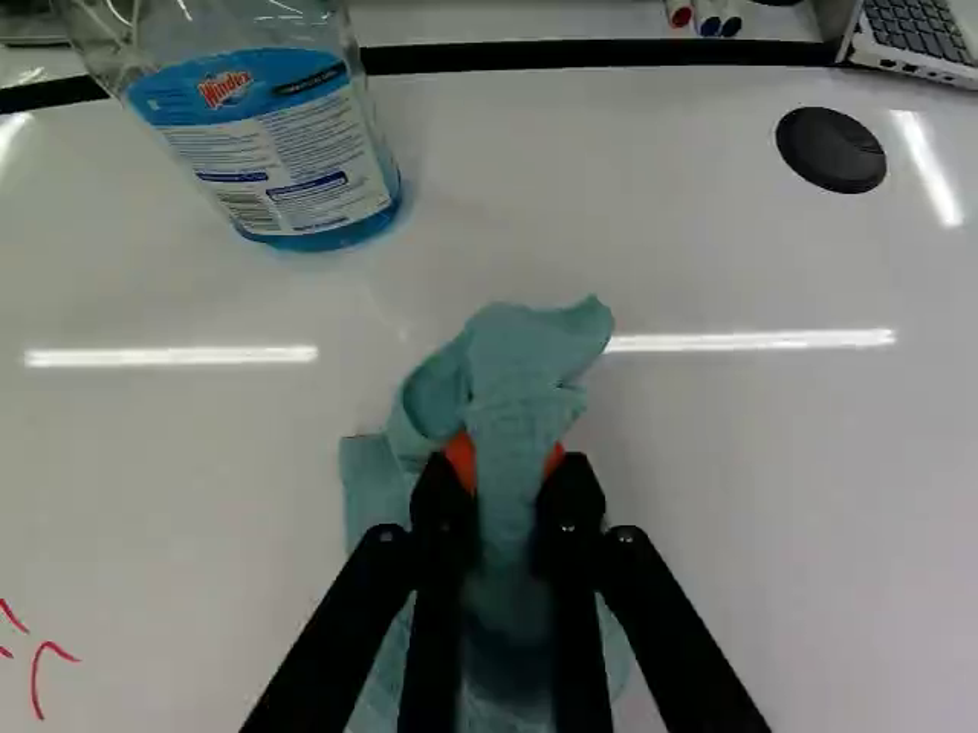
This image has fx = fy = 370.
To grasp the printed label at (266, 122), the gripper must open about 8.9 centimetres.
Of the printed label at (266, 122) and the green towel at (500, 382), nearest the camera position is the green towel.
